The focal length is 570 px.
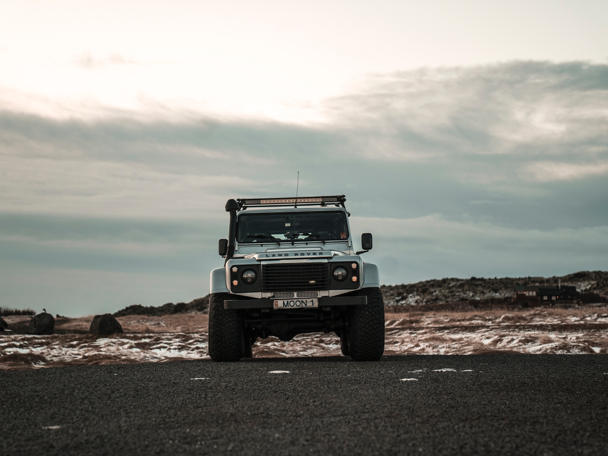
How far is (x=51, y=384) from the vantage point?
714 cm

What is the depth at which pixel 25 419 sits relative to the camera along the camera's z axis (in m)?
5.06

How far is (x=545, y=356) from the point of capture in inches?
411

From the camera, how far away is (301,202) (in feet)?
38.0

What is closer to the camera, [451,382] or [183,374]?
[451,382]

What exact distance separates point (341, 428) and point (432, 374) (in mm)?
3301

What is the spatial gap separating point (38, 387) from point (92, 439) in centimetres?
317

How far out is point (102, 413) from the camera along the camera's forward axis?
5.20 m

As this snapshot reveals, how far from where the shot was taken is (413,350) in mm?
17654

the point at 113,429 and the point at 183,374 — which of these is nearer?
the point at 113,429

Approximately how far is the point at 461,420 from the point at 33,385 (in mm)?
5209

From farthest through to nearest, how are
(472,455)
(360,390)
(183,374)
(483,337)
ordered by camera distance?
(483,337), (183,374), (360,390), (472,455)

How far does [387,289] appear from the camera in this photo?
6757 cm

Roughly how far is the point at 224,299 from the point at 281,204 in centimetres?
242

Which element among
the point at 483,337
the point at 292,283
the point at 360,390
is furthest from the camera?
the point at 483,337

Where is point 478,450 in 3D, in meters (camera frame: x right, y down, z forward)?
(1.15, 1.46, 3.76)

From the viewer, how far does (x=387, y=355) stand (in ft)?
43.4

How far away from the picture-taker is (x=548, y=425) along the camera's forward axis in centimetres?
444

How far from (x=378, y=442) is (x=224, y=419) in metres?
1.46

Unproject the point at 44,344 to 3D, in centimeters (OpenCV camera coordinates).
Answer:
(-834, 374, 1845)

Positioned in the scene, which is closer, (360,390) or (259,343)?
(360,390)

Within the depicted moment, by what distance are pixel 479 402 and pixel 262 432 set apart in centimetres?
222

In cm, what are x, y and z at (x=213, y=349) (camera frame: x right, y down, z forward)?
(-159, 213, 1002)
